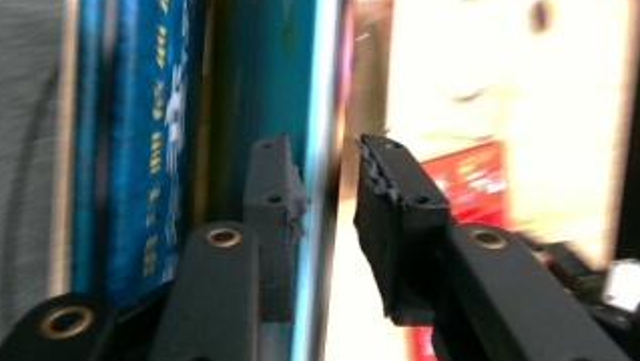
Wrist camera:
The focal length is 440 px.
Which one is closer to the lens, the point at [502, 89] or the point at [600, 17], in this image? -> the point at [502, 89]
Which one is closer to the lens, the point at [11, 163] or the point at [468, 241], in this image? -> the point at [468, 241]
Which one is closer to the lens, the point at [430, 129] or the point at [59, 171], in this image? -> the point at [430, 129]
distance from camera to the point at [458, 173]? Use centimetres. -> ~51.3 centimeters
